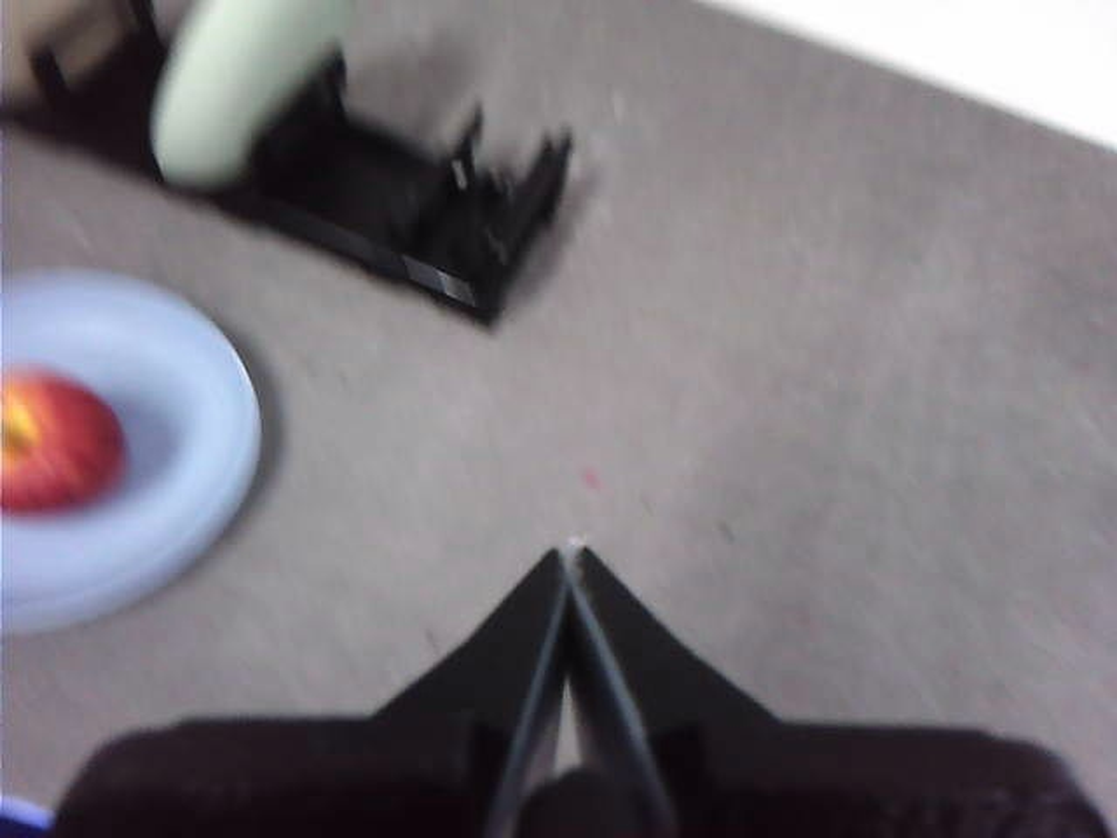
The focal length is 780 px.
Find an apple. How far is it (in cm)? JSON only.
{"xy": [63, 437], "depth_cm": 36.8}
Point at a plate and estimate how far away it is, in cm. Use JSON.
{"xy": [114, 332], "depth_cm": 45.4}
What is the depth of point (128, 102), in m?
0.536
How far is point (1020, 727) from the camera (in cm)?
47.0
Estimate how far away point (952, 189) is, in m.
0.688
